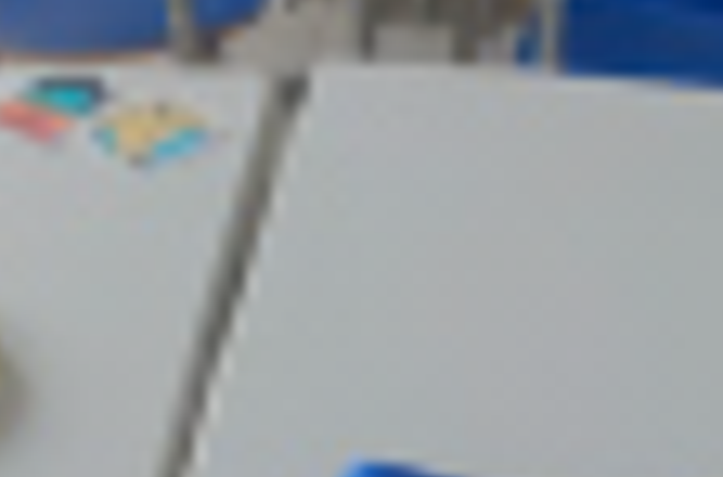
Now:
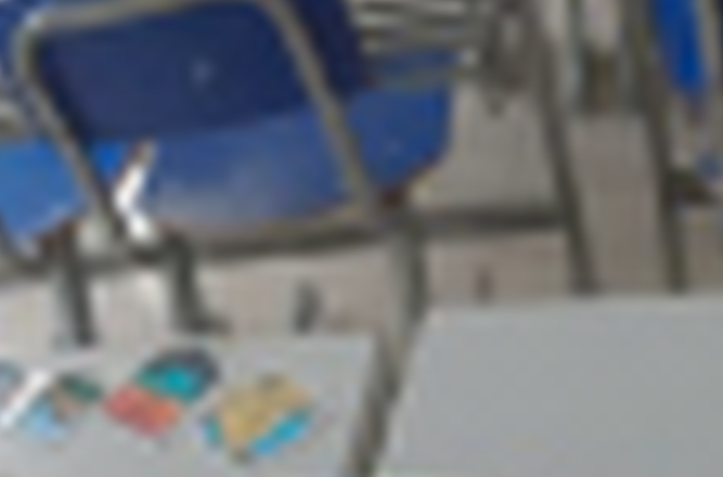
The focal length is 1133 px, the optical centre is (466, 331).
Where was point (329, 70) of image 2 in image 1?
out of view
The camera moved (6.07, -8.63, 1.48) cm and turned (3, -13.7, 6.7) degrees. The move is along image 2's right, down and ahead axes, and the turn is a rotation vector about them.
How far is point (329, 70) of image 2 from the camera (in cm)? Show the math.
In image 1: out of view, so can't triangulate
Estimated depth ≈ 105.0 cm
